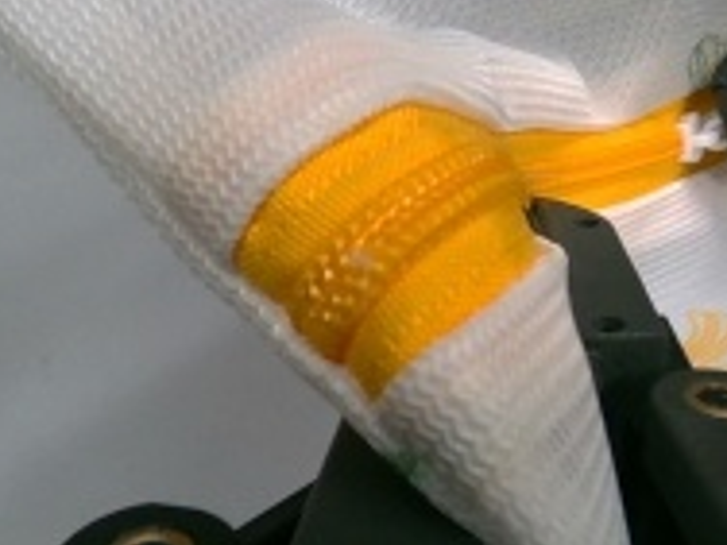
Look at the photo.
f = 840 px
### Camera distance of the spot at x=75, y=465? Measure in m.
0.133 m

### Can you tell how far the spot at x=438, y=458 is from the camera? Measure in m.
0.065 m

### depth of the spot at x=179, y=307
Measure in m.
0.145 m

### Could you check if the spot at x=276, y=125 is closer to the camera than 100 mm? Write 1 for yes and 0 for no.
1

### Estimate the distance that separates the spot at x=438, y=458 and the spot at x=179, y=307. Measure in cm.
8.8 cm

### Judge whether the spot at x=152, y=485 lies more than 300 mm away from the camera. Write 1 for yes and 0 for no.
0

